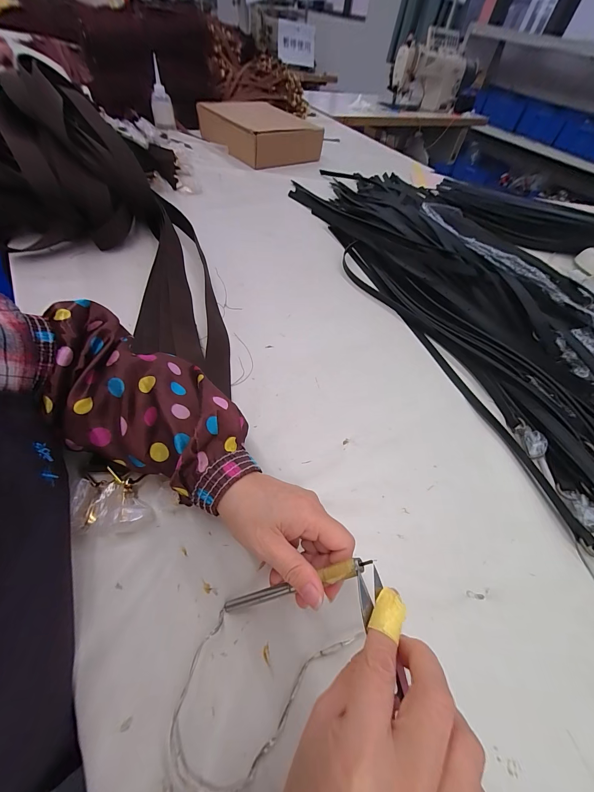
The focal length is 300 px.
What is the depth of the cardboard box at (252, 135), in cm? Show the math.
Endpoints: (201, 135), (324, 135)
Actual size ≈ 39.9 cm
Apparent size = 324 - 201 = 123 px
Distance = focal length × actual size / apparent size = 300 × 39.9 / 123 = 97.3 cm
